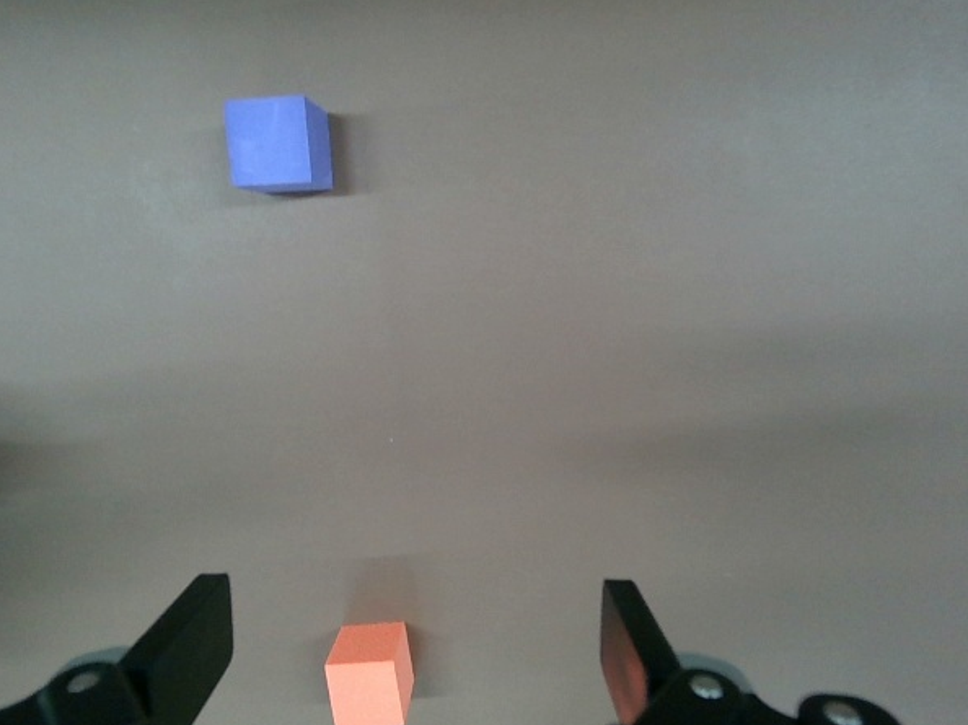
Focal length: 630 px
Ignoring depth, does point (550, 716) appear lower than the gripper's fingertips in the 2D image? yes
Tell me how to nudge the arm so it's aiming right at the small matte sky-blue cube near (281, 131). left by 4.6 in, up by 7.5 in
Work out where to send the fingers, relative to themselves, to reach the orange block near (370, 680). left by 2.5 in, down by 9.9 in, forward by 13.3 in
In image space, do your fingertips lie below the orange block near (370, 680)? no
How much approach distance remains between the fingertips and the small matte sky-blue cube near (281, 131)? around 12.2 in
